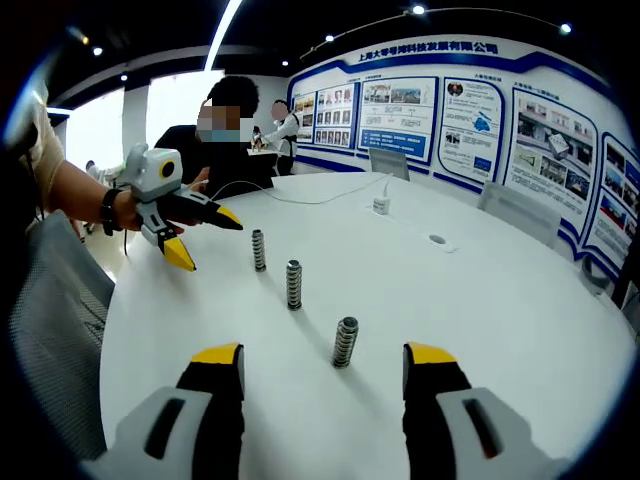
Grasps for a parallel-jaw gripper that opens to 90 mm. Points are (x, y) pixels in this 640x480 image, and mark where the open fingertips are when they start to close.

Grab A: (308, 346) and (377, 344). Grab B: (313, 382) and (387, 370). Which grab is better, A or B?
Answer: A

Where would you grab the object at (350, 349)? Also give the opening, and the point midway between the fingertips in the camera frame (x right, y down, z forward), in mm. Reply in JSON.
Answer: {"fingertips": [[321, 340], [367, 351]], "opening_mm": 38, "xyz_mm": [16, 80, 156]}

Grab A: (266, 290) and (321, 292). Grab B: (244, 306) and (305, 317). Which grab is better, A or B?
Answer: A

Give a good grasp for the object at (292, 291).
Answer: [[276, 288], [312, 288]]

